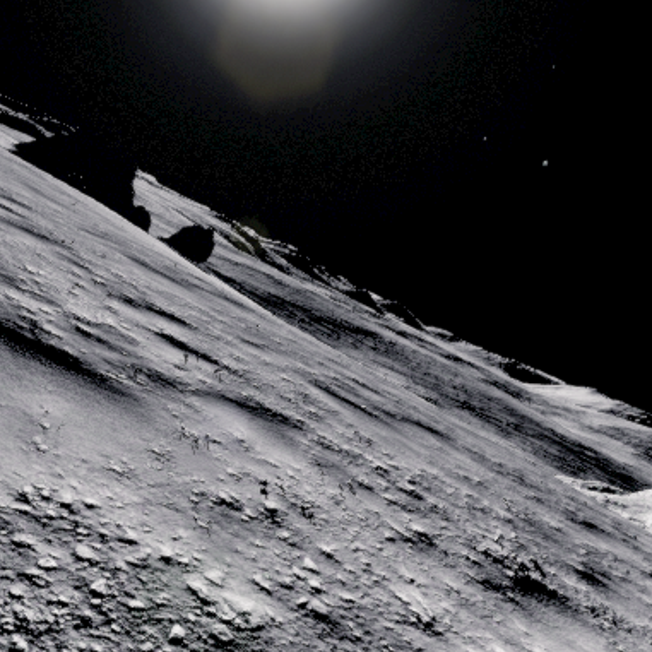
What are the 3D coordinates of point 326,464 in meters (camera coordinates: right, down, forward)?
(-0.03, 0.98, 3.95)

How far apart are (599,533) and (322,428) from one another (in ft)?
14.1

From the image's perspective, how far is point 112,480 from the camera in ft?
7.23

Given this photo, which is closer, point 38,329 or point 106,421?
point 106,421

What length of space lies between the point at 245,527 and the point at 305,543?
336 mm

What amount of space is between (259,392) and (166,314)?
1.75 metres

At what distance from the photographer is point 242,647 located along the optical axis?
5.70 ft

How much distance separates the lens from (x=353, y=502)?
3521 mm

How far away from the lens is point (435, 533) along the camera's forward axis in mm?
3835

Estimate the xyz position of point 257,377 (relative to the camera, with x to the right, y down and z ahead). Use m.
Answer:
(-0.71, 0.51, 5.40)

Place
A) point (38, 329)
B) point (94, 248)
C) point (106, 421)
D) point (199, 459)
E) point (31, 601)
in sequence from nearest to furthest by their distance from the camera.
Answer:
point (31, 601)
point (106, 421)
point (199, 459)
point (38, 329)
point (94, 248)

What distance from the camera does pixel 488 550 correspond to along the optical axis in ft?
13.5

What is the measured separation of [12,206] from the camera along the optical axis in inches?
293

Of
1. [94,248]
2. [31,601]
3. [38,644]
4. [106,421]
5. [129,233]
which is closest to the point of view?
[38,644]

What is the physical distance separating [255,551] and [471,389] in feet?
229

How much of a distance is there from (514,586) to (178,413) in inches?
93.0

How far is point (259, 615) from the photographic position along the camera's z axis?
193 cm

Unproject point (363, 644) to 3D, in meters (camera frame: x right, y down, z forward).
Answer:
(0.12, 1.20, 2.13)

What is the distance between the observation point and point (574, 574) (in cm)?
477

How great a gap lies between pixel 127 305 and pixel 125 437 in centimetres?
300

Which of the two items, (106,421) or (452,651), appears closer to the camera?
(452,651)

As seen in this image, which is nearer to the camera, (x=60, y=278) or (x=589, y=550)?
(x=60, y=278)

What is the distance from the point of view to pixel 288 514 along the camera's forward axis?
2.82 metres
